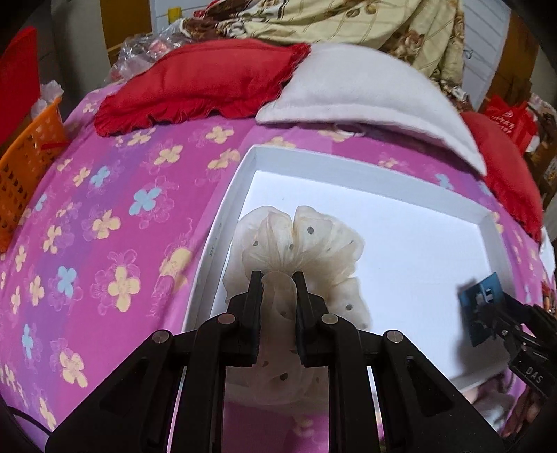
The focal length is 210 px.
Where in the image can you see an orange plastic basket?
(24,174)

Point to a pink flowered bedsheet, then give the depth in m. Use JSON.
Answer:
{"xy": [115, 223], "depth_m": 0.181}

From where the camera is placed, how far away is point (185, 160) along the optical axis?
0.232 meters

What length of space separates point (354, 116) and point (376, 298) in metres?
0.231

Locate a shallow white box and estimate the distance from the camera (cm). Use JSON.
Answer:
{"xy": [243, 163], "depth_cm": 18.5}

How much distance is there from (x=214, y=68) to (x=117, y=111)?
7.66 inches

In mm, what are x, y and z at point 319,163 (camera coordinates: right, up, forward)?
(44, 65, 206)

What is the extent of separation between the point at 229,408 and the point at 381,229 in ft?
0.669

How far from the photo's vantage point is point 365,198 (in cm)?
21.4

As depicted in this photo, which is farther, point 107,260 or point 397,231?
point 397,231

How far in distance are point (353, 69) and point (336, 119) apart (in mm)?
98

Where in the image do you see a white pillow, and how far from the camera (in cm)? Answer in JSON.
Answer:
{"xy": [358, 87], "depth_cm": 23.6}

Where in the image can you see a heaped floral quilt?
[348,21]

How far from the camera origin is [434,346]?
13.0 cm

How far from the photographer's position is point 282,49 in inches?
11.34

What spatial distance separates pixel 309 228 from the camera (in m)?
0.132

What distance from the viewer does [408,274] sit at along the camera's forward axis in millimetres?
169

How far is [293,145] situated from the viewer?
0.254 metres

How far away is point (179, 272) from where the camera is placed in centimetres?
14.8

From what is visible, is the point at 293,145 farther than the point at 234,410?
Yes

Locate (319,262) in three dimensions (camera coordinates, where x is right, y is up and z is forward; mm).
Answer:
(27, -21, 128)

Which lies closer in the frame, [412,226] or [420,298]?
[420,298]
